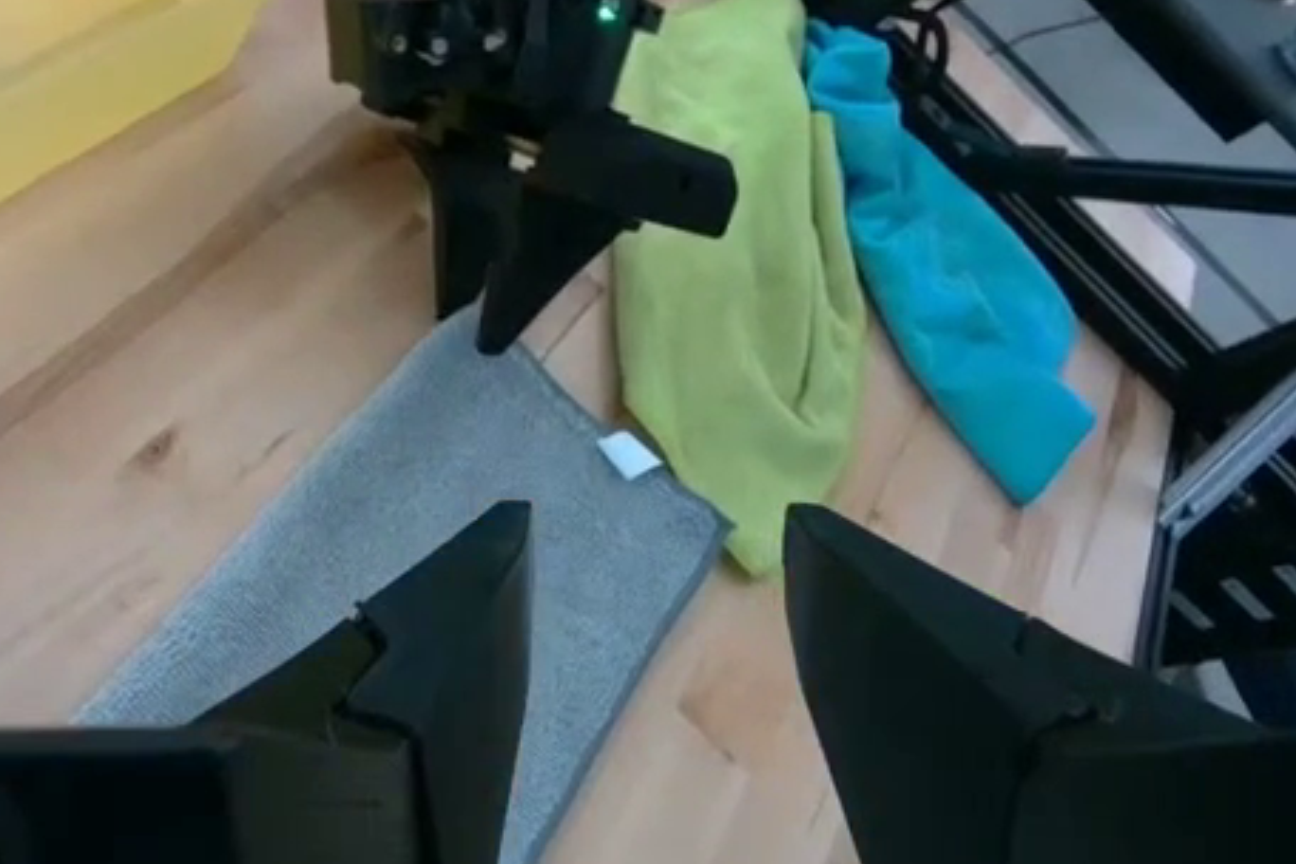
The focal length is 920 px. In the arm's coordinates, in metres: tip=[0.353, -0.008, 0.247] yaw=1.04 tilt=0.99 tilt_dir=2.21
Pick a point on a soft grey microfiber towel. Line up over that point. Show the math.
Soft grey microfiber towel: at (470, 439)
Spot straight below the gripper: (228, 774)
Gap right in the image ≈ 0.070 m
Gap up in the image ≈ 0.130 m
Image right, in the arm's axes = (cos(yaw), sin(yaw)) = (cos(1.04), sin(1.04)) = (0.506, 0.862)
Image up, in the arm's axes = (-sin(yaw), cos(yaw)) = (-0.862, 0.506)
Move = gap right × image right + gap up × image up = 0.070 × (0.506, 0.862) + 0.130 × (-0.862, 0.506) = (-0.077, 0.126) m
New position = tip + move = (0.353, -0.008) + (-0.077, 0.126) = (0.276, 0.118) m
Distance to move = √((-0.077)² + 0.126²) = 0.148 m
Already lined up (within 0.02 m)? 0.148 ≥ 0.02, so no
